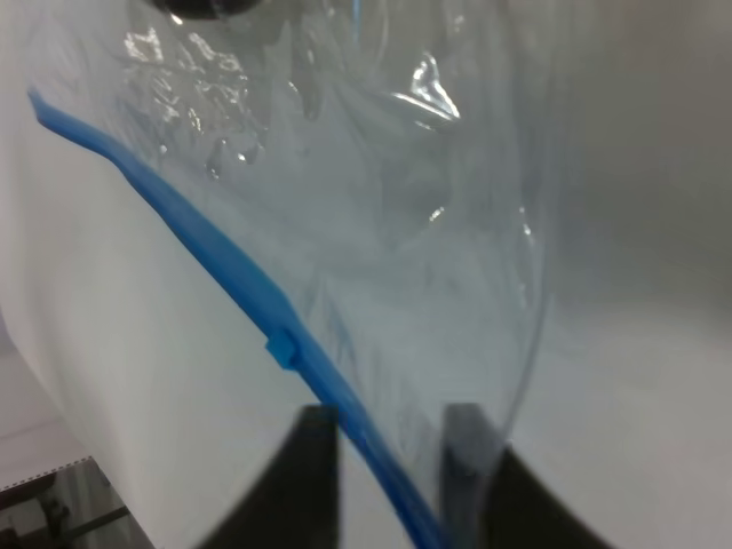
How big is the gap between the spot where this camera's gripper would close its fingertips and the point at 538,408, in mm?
46

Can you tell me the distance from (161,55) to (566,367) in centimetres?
18.0

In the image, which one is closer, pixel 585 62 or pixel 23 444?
pixel 585 62

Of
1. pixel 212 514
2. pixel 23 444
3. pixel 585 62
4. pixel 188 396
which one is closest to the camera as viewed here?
pixel 212 514

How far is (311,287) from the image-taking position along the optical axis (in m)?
0.21

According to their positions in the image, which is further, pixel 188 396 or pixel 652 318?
pixel 188 396

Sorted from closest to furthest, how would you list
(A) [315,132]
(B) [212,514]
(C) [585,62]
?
1. (B) [212,514]
2. (C) [585,62]
3. (A) [315,132]

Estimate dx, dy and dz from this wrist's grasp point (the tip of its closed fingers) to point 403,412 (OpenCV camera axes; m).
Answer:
(0.007, 0.007, 0.067)

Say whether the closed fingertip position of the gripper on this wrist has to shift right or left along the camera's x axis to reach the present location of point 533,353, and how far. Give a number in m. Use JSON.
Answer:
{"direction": "right", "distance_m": 0.033}

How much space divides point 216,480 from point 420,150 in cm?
9.4

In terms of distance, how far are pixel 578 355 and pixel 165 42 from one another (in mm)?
179

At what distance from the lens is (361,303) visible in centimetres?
19.0

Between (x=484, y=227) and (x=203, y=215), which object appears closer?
(x=484, y=227)

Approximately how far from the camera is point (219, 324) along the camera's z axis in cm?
26.4

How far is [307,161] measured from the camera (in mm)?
194

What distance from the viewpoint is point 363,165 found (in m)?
0.18

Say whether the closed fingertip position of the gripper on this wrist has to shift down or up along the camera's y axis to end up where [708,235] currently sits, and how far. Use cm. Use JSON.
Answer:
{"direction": "up", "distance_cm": 3.6}

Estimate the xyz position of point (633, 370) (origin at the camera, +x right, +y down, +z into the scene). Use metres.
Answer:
(0.050, 0.018, 0.132)

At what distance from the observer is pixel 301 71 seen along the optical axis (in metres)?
0.19

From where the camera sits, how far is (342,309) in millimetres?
197

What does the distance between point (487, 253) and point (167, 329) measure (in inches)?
7.71

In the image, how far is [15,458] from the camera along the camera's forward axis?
1404 millimetres

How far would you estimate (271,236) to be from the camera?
0.711 feet

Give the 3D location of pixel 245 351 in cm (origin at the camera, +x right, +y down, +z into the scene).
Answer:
(-4.5, 2.8, 25.2)

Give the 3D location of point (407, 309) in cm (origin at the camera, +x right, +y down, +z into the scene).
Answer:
(1.0, 0.9, 17.6)

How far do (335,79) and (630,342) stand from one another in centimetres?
9.6

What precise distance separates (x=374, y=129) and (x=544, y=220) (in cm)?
5.2
